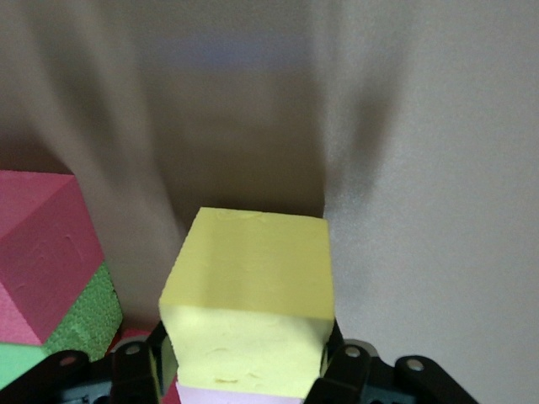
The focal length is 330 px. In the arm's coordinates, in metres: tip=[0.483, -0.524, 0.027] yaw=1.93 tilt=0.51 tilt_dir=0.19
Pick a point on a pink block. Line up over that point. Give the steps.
Pink block: pixel (51, 254)
Going straight down, the gripper lands at: (251, 328)
Error right in the picture ≈ -0.097 m
Error up in the picture ≈ 0.037 m
Picture right, in the arm's axes = (cos(yaw), sin(yaw)) = (cos(1.93), sin(1.93)) = (-0.352, 0.936)
Picture up, in the arm's axes = (-sin(yaw), cos(yaw)) = (-0.936, -0.352)
Move = error right × picture right + error up × picture up = -0.097 × (-0.352, 0.936) + 0.037 × (-0.936, -0.352) = (0.000, -0.104) m
New position = tip + move = (0.483, -0.524) + (0.000, -0.104) = (0.483, -0.628) m
Length of the move = √(0.000² + (-0.104)²) = 0.104 m
Lined up before moving (within 0.02 m)? 0.104 ≥ 0.02, so no
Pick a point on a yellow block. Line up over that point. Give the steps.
Yellow block: pixel (246, 302)
Going straight down, the gripper lands at: (251, 328)
Error right in the picture ≈ 0.004 m
Error up in the picture ≈ 0.051 m
Picture right, in the arm's axes = (cos(yaw), sin(yaw)) = (cos(1.93), sin(1.93)) = (-0.352, 0.936)
Picture up, in the arm's axes = (-sin(yaw), cos(yaw)) = (-0.936, -0.352)
Move = error right × picture right + error up × picture up = 0.004 × (-0.352, 0.936) + 0.051 × (-0.936, -0.352) = (-0.049, -0.014) m
New position = tip + move = (0.483, -0.524) + (-0.049, -0.014) = (0.434, -0.538) m
Length of the move = √((-0.049)² + (-0.014)²) = 0.051 m
Lined up before moving (within 0.02 m)? 0.051 ≥ 0.02, so no
